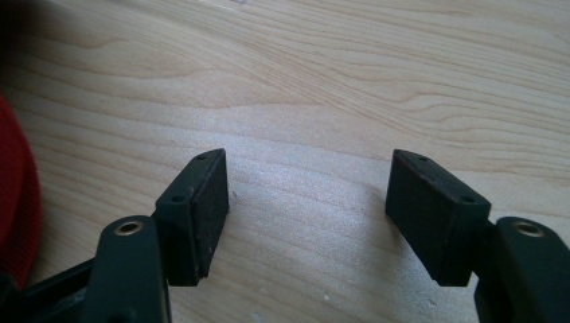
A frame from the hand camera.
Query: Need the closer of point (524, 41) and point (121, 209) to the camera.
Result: point (121, 209)
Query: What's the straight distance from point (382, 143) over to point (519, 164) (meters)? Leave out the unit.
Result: 0.056
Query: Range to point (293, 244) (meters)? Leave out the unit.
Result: 0.102
